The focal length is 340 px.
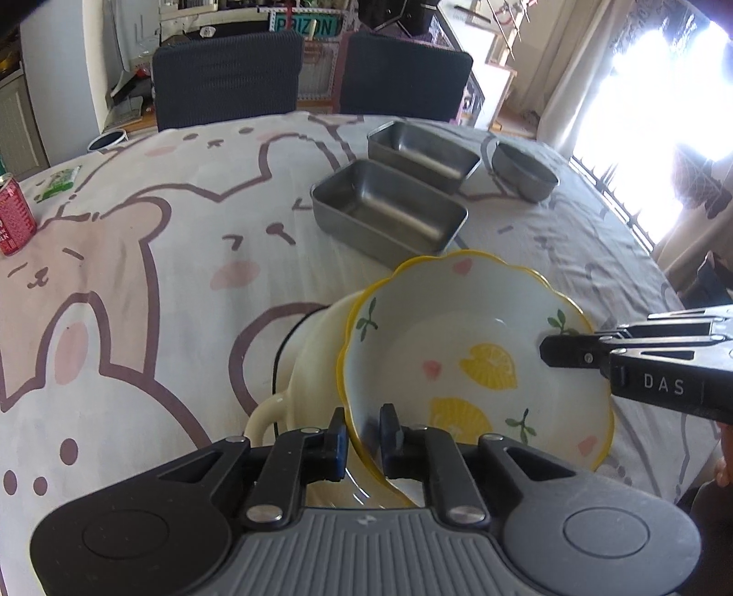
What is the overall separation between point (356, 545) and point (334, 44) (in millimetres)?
2112

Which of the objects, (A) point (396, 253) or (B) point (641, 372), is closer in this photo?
(B) point (641, 372)

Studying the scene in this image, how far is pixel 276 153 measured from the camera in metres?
0.402

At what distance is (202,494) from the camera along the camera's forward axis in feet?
0.204

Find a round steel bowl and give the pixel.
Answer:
(525, 172)

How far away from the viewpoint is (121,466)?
18.4 centimetres

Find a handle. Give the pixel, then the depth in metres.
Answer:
[267,411], 0.164 metres

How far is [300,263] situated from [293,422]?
0.581 ft

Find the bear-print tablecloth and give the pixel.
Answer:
(138,284)

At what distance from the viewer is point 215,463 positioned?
3.03 inches

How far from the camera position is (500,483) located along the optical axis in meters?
0.073

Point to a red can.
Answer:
(14, 218)

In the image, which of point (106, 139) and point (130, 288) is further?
point (106, 139)

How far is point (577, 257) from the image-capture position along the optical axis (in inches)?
15.76

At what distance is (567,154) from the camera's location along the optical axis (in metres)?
2.234

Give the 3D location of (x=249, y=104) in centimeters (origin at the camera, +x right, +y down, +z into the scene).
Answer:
(-30.5, -61.0, 71.7)

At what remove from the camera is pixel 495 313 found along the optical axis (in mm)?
198

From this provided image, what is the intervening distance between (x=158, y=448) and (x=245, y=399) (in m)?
0.076

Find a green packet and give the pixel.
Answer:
[60, 181]

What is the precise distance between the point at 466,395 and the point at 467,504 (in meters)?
0.128

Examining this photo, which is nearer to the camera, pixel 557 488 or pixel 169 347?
pixel 557 488

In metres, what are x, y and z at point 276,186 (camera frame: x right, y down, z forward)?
(-0.103, -0.172, 0.361)
